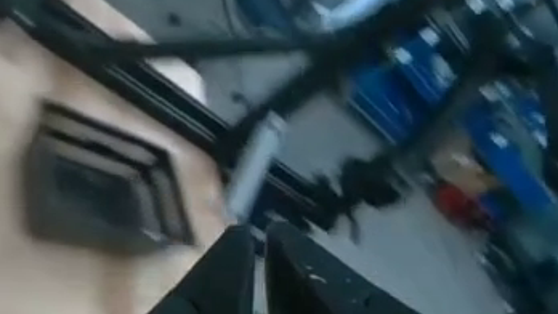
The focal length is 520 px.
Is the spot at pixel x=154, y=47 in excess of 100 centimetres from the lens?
No.
